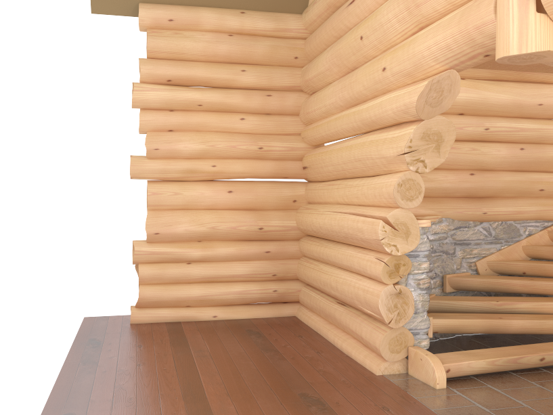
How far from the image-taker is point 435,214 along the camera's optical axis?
7253 mm

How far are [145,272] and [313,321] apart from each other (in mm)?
2398

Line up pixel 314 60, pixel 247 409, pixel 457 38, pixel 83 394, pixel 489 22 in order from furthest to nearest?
pixel 314 60 > pixel 83 394 > pixel 247 409 > pixel 457 38 > pixel 489 22

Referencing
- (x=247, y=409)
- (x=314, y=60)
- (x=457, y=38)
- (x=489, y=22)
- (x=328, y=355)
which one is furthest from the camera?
(x=314, y=60)

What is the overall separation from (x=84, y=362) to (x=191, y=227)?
254 cm

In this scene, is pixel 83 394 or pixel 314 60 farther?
pixel 314 60

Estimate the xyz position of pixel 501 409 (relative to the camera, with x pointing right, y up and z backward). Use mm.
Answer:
(1839, -1646, -4841)

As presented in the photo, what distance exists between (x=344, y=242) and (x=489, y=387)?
92.7 inches

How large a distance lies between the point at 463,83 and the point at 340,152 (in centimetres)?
176

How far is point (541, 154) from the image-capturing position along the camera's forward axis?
7522mm

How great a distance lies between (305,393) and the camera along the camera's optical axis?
529 cm

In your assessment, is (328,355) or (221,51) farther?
(221,51)

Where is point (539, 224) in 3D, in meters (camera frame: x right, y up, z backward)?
(3.43, -0.22, -7.71)

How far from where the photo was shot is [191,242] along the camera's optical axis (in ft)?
27.9

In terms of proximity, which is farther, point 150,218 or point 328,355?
point 150,218

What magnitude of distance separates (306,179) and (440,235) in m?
2.40

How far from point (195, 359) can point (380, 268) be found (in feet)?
7.29

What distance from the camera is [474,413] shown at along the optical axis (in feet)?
15.6

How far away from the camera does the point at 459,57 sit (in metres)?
4.51

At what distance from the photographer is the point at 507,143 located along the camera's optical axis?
7.49 metres

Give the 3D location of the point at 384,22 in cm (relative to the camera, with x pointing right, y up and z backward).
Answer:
(103, 177, -570)

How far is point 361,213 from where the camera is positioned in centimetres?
631

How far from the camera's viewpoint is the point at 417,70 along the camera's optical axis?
5118 millimetres
